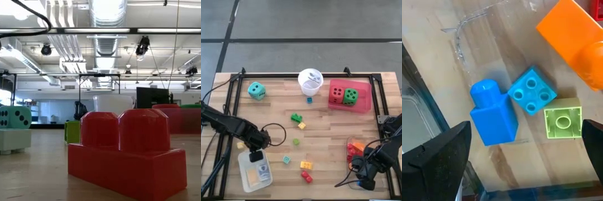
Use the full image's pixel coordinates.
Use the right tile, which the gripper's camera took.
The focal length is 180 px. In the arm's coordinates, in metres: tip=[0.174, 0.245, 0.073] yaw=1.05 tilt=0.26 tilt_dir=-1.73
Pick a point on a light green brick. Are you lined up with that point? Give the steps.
Light green brick: at (563, 121)
Where the gripper would land: (541, 94)
Gap right in the picture ≈ 0.022 m
Gap up in the picture ≈ -0.028 m
Picture right, in the arm's axes = (cos(yaw), sin(yaw)) = (cos(1.05), sin(1.05)) = (0.498, 0.867)
Picture up, in the arm's axes = (-sin(yaw), cos(yaw)) = (-0.867, 0.498)
Move = gap right · picture right + gap up · picture up = 0.022 · (0.498, 0.867) + (-0.028) · (-0.867, 0.498) = (0.035, 0.005) m
Goal = tip + move = (0.174, 0.245) + (0.035, 0.005) = (0.209, 0.250) m
Distance to move = √(0.035² + 0.005²) = 0.035 m
Lined up (within 0.02 m)? 0.035 ≥ 0.02, so no
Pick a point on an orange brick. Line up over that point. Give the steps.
Orange brick: at (585, 45)
Where the gripper would land: (541, 94)
Gap right in the picture ≈ 0.027 m
Gap up in the picture ≈ 0.045 m
Picture right, in the arm's axes = (cos(yaw), sin(yaw)) = (cos(1.05), sin(1.05)) = (0.498, 0.867)
Picture up, in the arm's axes = (-sin(yaw), cos(yaw)) = (-0.867, 0.498)
Move = gap right · picture right + gap up · picture up = 0.027 · (0.498, 0.867) + 0.045 · (-0.867, 0.498) = (-0.026, 0.046) m
Goal = tip + move = (0.174, 0.245) + (-0.026, 0.046) = (0.148, 0.291) m
Distance to move = √((-0.026)² + 0.046²) = 0.053 m
Lined up before moving (within 0.02 m)? 0.053 ≥ 0.02, so no
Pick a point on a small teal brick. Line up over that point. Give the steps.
Small teal brick: at (531, 91)
Where the gripper would land: (541, 94)
Gap right in the picture ≈ -0.009 m
Gap up in the picture ≈ 0.000 m
Picture right, in the arm's axes = (cos(yaw), sin(yaw)) = (cos(1.05), sin(1.05)) = (0.498, 0.867)
Picture up, in the arm's axes = (-sin(yaw), cos(yaw)) = (-0.867, 0.498)
Move = gap right · picture right + gap up · picture up = -0.009 · (0.498, 0.867) + 0.000 · (-0.867, 0.498) = (-0.004, -0.008) m
Goal = tip + move = (0.174, 0.245) + (-0.004, -0.008) = (0.170, 0.237) m
Distance to move = √((-0.004)² + (-0.008)²) = 0.009 m
Lined up before moving (within 0.02 m)? 0.009 < 0.02, so yes
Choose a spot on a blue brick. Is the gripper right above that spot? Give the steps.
Blue brick: at (492, 114)
Where the gripper would land: (541, 94)
Gap right in the picture ≈ -0.041 m
Gap up in the picture ≈ -0.020 m
Picture right, in the arm's axes = (cos(yaw), sin(yaw)) = (cos(1.05), sin(1.05)) = (0.498, 0.867)
Picture up, in the arm's axes = (-sin(yaw), cos(yaw)) = (-0.867, 0.498)
Move = gap right · picture right + gap up · picture up = -0.041 · (0.498, 0.867) + (-0.020) · (-0.867, 0.498) = (-0.003, -0.046) m
Goal = tip + move = (0.174, 0.245) + (-0.003, -0.046) = (0.171, 0.199) m
Distance to move = √((-0.003)² + (-0.046)²) = 0.046 m
Lined up (within 0.02 m)? 0.046 ≥ 0.02, so no
